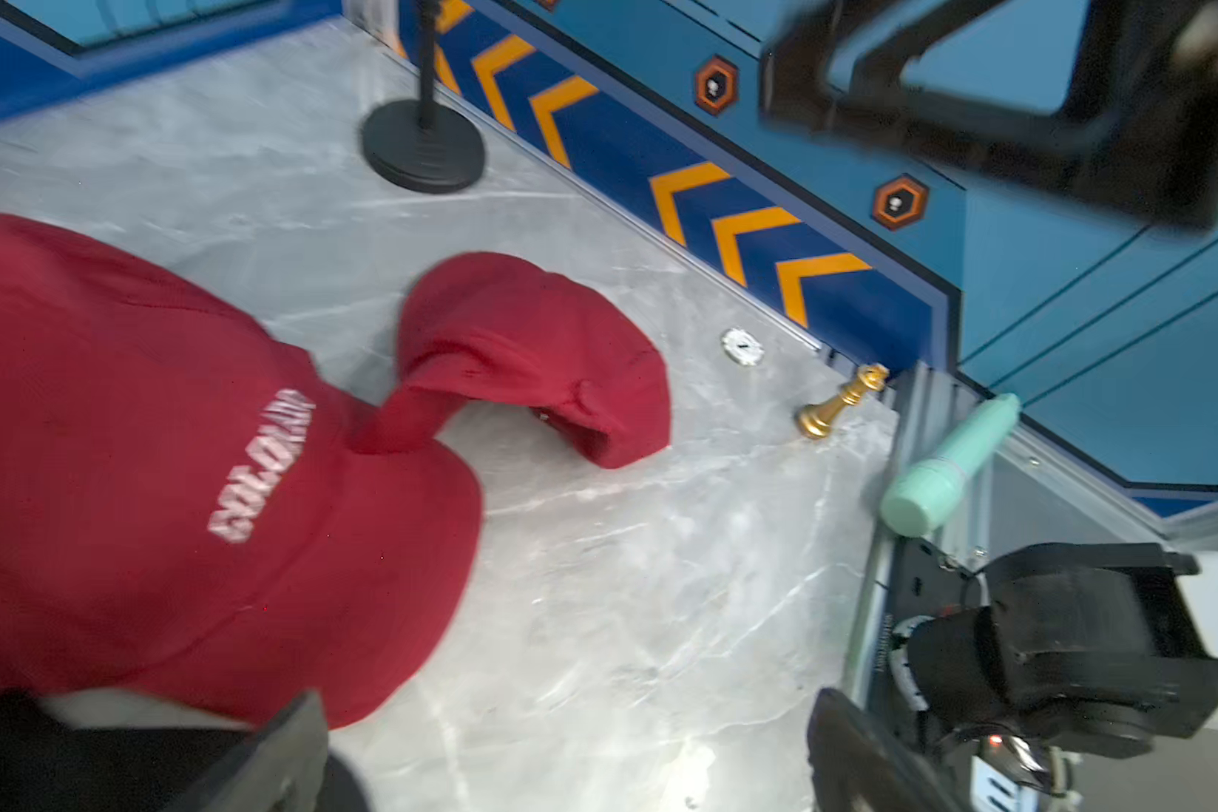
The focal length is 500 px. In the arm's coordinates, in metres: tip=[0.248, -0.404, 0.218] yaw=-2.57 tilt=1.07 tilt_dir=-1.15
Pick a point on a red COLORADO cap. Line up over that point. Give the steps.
Red COLORADO cap: pixel (161, 534)
Spot straight below the gripper: (472, 758)
Gap right in the image: about -0.135 m
Gap up in the image: about 0.066 m
Image right, in the arm's axes = (cos(yaw), sin(yaw)) = (cos(-2.57), sin(-2.57)) = (-0.841, -0.541)
Image up, in the arm's axes = (-sin(yaw), cos(yaw)) = (0.541, -0.841)
Move = gap right * image right + gap up * image up = -0.135 * (-0.841, -0.541) + 0.066 * (0.541, -0.841) = (0.149, 0.018) m
Goal = tip + move = (0.248, -0.404) + (0.149, 0.018) = (0.397, -0.386) m
Length of the move = sqrt(0.149^2 + 0.018^2) = 0.150 m
Lined up before the move (within 0.02 m)? 0.150 >= 0.02, so no
